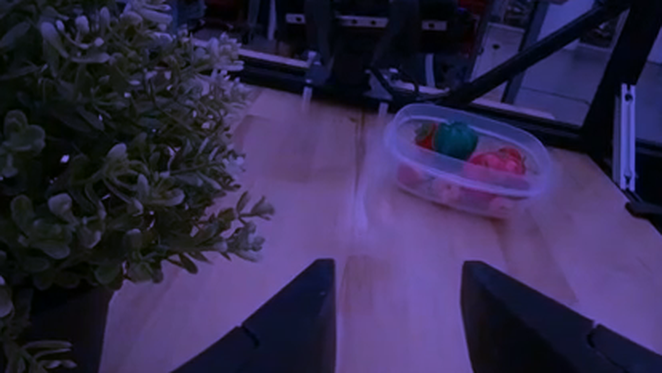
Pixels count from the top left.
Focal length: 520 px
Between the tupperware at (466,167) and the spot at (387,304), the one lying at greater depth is the tupperware at (466,167).
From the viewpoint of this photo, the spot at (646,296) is 42.4 centimetres away.
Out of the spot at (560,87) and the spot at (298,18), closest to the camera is the spot at (298,18).
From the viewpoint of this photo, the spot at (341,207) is 46.1 centimetres away.
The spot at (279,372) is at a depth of 6.1 centimetres.
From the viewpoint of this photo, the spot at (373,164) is 55.6 centimetres away.
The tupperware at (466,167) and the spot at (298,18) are 24.4 centimetres apart.
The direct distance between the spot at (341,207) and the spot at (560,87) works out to 330.5 centimetres.
